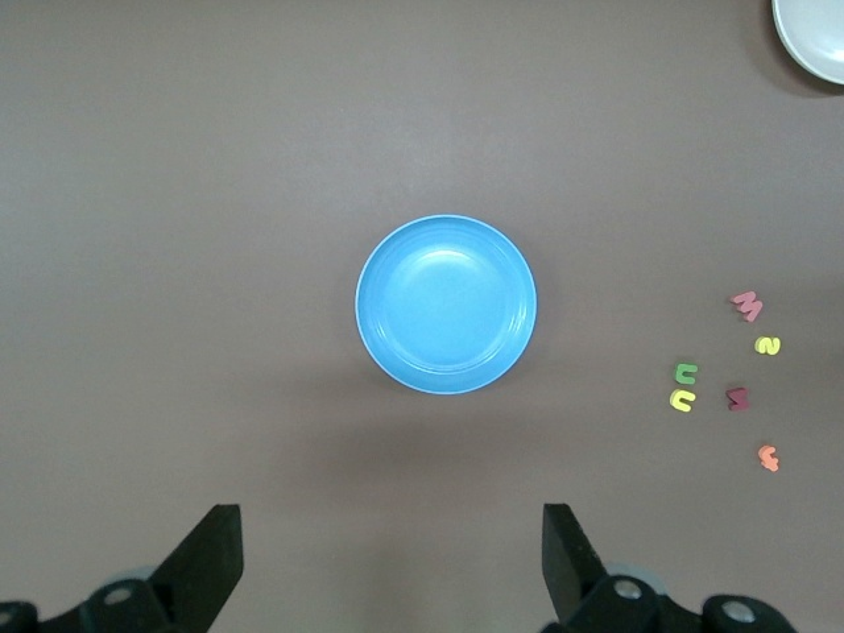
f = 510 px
Query: how far the blue plate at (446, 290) from gripper fingers
(a) 76.4 cm
(b) 42.4 cm
(c) 247.6 cm
(d) 137.5 cm
Result: b
